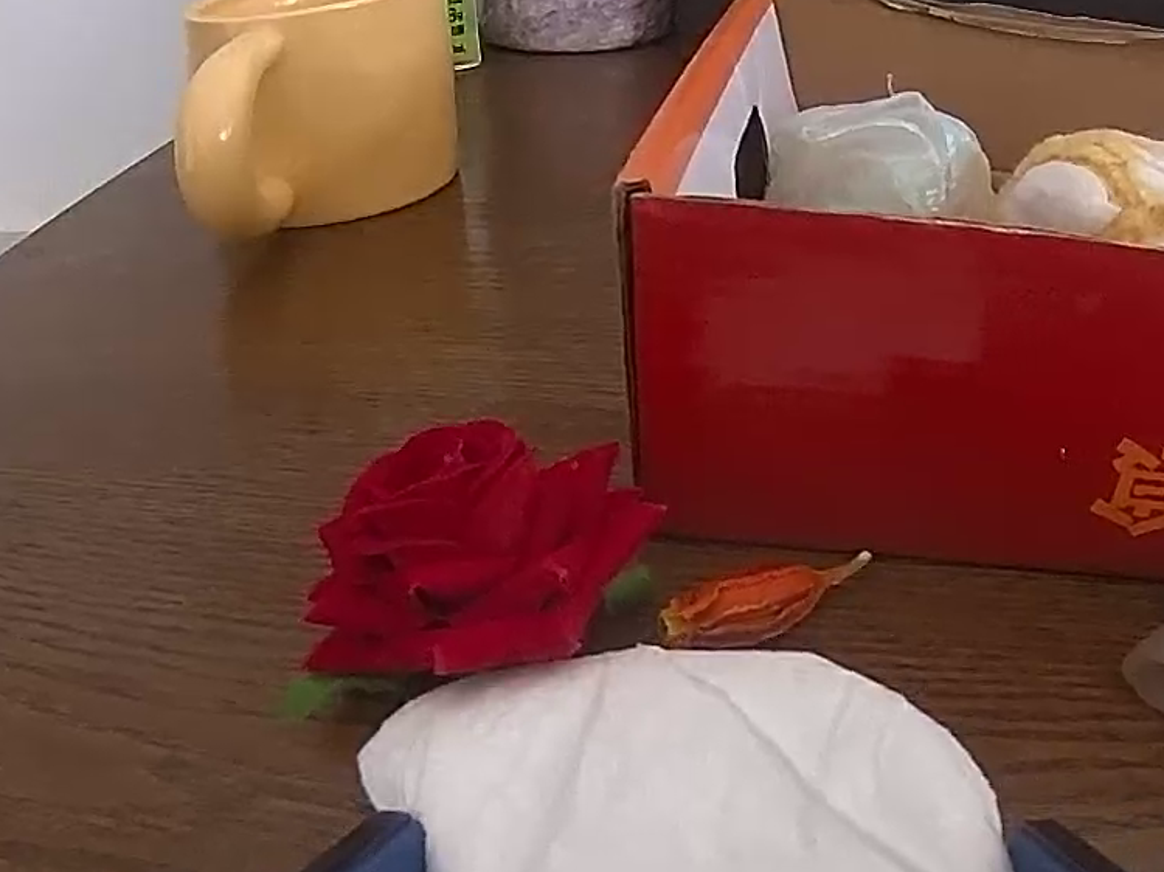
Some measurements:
Q1. To push the yellow mug off the farther of the photo's left and right edges, which side of it do I poke, left or right?
A1. left

Q2. If the yellow mug and the red rose at 466,562 swapped places, would the yellow mug end up farther from the camera than it is now?
A2. no

Q3. After a quarter turn to the left, which edge would the yellow mug be closer to, the top or bottom?
A3. bottom

Q4. Someone mistakenly called the bigger of these two the smaller one. Which did they call smaller, the yellow mug or the red rose at 466,562?
A4. the yellow mug

